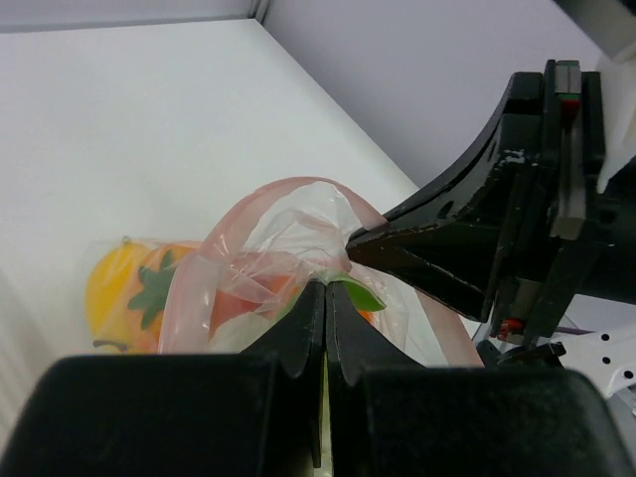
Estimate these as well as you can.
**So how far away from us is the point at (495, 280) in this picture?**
Somewhere near 16.0 cm.

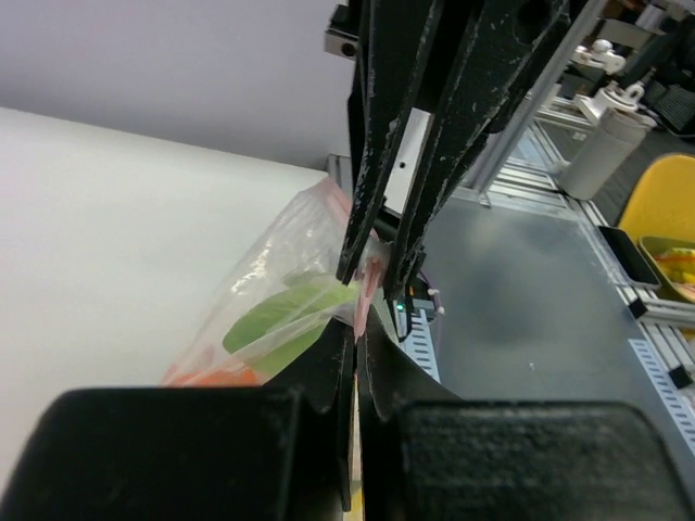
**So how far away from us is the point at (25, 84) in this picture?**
Somewhere near 64.3 cm.

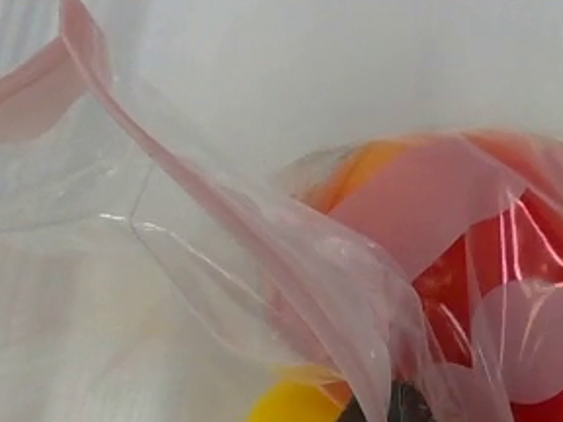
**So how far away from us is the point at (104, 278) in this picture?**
Somewhere near 32.4 cm.

